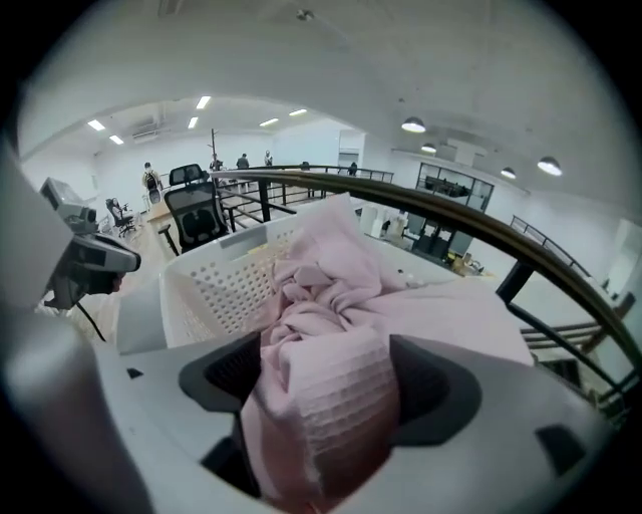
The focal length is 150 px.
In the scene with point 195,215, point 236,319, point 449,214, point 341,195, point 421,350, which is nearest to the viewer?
point 421,350

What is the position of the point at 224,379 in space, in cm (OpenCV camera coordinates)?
(-3.6, 4.3, 4.0)

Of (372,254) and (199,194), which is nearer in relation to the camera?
(372,254)

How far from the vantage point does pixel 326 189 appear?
62.5cm

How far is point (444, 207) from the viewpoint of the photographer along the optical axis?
1.219 feet

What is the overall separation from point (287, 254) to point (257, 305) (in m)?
0.12

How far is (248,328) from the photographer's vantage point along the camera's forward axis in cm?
28.1

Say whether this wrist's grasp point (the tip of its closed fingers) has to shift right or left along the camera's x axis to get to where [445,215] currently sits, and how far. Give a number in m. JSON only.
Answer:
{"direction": "right", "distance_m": 0.377}

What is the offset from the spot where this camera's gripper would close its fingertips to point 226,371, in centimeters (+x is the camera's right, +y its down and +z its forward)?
(-2.8, -1.3, -6.5)

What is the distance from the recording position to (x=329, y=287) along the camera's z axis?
20.0 cm

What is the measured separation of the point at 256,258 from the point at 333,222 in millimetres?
144

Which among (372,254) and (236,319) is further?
(236,319)

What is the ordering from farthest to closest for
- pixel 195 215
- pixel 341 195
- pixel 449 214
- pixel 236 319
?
1. pixel 195 215
2. pixel 449 214
3. pixel 236 319
4. pixel 341 195

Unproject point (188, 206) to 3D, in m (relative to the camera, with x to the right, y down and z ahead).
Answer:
(-1.332, -0.537, 1.155)

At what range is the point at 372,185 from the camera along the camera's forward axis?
1.629 feet

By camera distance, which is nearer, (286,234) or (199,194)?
(286,234)

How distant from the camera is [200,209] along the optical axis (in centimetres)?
123.9

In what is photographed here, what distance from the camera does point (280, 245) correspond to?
0.903 ft

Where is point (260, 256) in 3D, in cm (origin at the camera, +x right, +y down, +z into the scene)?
(-10.9, -0.7, 25.2)

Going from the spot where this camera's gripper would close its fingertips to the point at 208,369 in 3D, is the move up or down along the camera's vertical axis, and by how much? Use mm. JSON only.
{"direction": "up", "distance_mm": 19}

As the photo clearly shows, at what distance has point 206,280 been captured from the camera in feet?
0.63

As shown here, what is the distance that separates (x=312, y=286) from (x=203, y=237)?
5.496 ft

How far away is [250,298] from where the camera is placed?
26.5 cm

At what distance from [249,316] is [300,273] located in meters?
0.16

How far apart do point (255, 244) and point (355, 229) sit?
0.16 m

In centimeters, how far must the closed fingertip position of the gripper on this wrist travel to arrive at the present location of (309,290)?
10.0

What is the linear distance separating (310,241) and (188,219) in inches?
64.84
